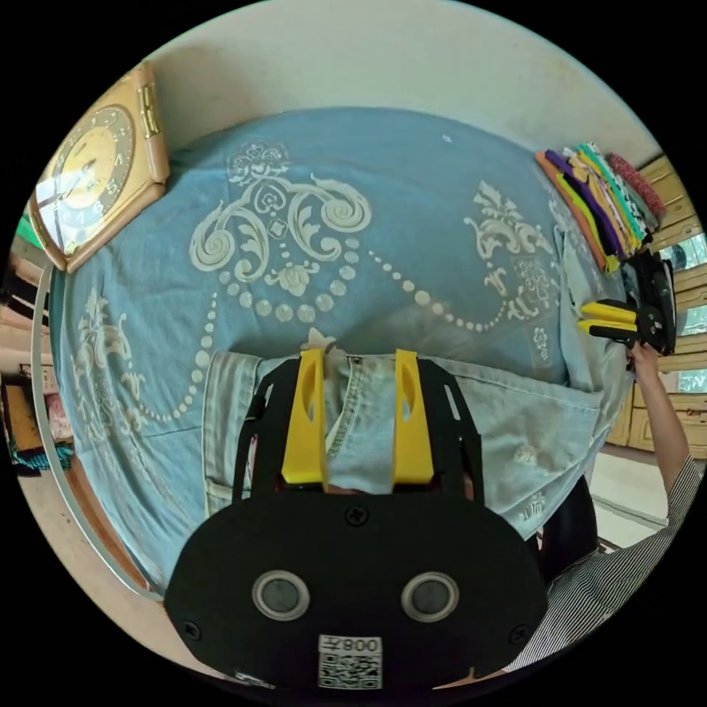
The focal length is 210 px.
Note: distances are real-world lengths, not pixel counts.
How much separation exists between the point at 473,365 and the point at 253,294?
0.832ft

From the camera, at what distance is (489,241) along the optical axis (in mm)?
235

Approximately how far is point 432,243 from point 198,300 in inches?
11.16

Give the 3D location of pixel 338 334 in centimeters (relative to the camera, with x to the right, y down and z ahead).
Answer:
(-1.8, -2.4, 20.3)

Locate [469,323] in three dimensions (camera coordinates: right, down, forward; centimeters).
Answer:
(13.4, -4.1, 22.2)

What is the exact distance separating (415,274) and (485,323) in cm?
10.7

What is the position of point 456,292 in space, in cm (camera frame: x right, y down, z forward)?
(11.9, -7.9, 22.2)

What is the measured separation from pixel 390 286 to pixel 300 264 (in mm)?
99

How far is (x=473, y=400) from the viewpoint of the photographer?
0.213 meters

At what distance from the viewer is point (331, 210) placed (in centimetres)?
20.9

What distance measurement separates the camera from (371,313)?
0.208 metres

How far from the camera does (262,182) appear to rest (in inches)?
7.78

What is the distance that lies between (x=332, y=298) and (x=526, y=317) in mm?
272

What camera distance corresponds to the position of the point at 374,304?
0.686 feet

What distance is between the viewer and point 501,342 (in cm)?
22.6

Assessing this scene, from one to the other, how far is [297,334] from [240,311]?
0.223 feet

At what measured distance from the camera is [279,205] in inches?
7.91

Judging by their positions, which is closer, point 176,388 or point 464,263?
point 176,388

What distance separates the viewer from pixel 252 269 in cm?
19.6
